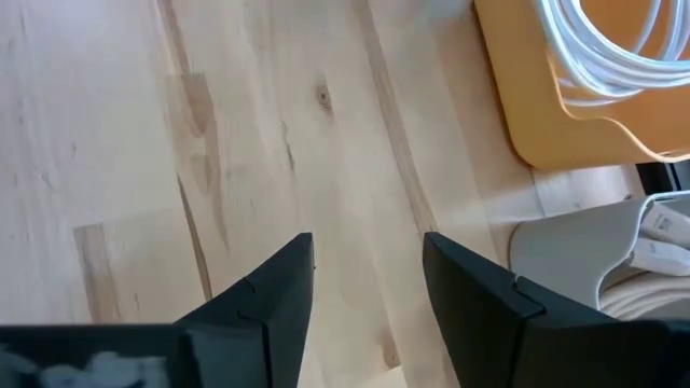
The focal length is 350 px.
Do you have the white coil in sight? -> yep
